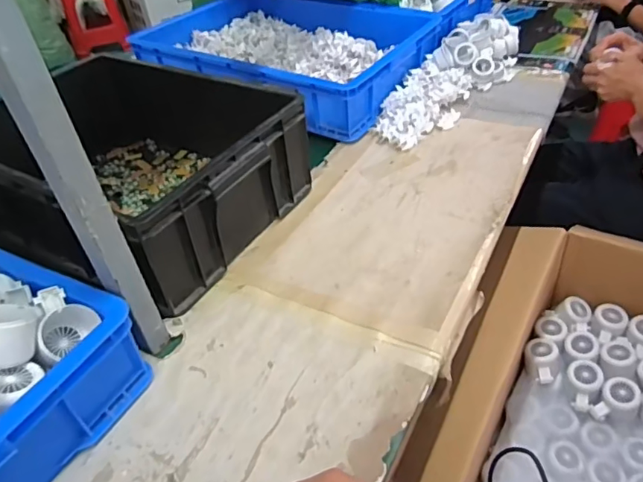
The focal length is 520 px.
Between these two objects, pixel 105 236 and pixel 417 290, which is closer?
pixel 105 236

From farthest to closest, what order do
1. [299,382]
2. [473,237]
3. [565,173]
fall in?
1. [565,173]
2. [473,237]
3. [299,382]

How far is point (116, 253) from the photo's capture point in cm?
55.0

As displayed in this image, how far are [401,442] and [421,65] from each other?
0.869 m

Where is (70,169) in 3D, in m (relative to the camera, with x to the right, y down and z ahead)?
(-0.220, -0.063, 0.473)

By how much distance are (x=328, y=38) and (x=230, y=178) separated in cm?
66.1

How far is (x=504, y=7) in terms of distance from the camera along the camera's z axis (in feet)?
5.167

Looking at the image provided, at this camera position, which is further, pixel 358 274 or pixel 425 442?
pixel 358 274

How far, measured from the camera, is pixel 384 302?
681 mm

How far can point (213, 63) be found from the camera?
1.084 metres

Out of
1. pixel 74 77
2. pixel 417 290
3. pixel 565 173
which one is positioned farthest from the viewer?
pixel 565 173

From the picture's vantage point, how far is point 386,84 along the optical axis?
41.91 inches

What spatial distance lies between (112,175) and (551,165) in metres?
1.041

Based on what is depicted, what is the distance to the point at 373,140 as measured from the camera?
999mm

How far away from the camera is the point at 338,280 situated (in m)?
0.719

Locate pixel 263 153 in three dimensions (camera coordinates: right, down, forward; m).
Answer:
(-0.080, -0.122, 0.728)

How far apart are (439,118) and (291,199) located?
0.391 meters

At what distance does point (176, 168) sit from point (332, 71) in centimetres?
41.8

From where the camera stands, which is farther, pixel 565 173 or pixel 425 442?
pixel 565 173

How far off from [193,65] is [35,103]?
0.729 metres

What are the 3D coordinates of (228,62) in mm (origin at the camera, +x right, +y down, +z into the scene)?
(-189, -367, 1073)

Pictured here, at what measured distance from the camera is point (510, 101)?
108.6cm

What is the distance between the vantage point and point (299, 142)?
83.9 cm
